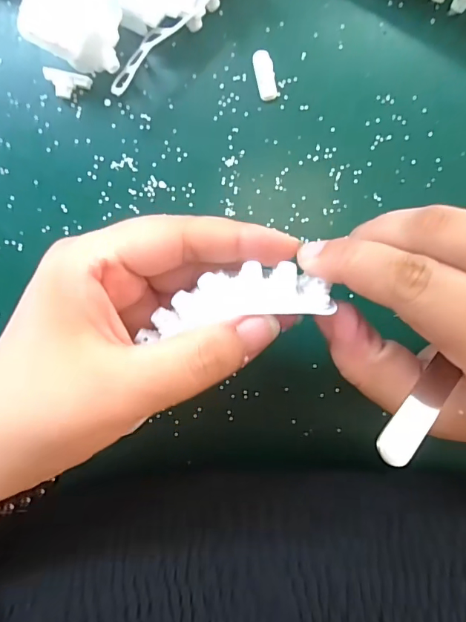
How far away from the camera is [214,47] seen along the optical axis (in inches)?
8.58

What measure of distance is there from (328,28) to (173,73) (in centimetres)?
8.2

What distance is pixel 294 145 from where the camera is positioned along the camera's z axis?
0.729 ft

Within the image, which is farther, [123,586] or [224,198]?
[224,198]

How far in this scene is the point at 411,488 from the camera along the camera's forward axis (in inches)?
8.15

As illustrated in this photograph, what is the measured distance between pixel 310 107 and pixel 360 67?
0.032m

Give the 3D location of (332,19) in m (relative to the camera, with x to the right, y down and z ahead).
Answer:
(0.050, -0.147, 0.215)

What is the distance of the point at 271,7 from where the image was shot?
0.703 ft

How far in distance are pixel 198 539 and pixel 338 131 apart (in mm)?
208

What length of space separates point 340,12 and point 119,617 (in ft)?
0.961

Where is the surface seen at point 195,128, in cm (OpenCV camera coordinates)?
(-1.9, -9.5, 22.2)

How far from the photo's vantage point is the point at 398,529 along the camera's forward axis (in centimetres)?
19.1

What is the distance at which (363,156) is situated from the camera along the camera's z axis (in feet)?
0.730

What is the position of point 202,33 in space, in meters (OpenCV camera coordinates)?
(-0.015, -0.141, 0.217)

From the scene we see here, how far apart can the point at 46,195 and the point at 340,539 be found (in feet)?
0.724

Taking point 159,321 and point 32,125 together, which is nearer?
point 159,321

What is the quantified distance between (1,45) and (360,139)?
0.189 metres

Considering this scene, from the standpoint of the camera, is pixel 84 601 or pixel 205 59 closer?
pixel 84 601

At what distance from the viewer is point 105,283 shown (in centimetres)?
15.1

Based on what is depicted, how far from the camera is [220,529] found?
18.9 centimetres

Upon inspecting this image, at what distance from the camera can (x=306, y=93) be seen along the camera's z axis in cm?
22.0
